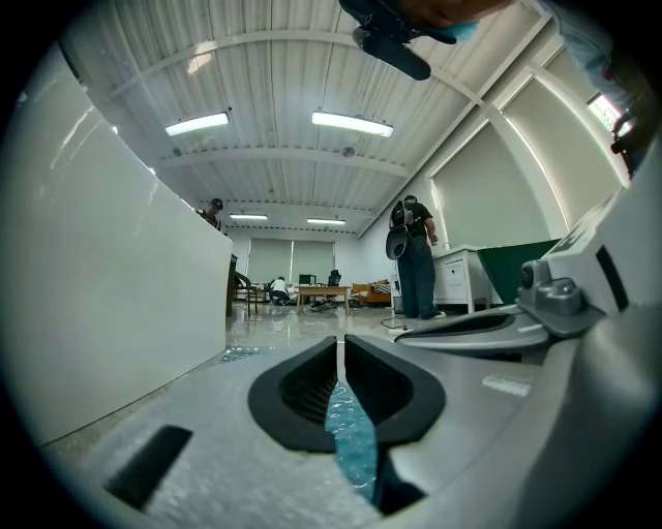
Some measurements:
**I need to know: is the surface at (395,190) over 220cm from the camera? Write 1 for yes and 0 for no.**
1

**Roughly how far is the surface at (381,158) from the surface at (448,179) in the actual scene?**
Best guess: 135cm.

**Camera-to-surface at (434,183) range?**
Depth: 259cm.

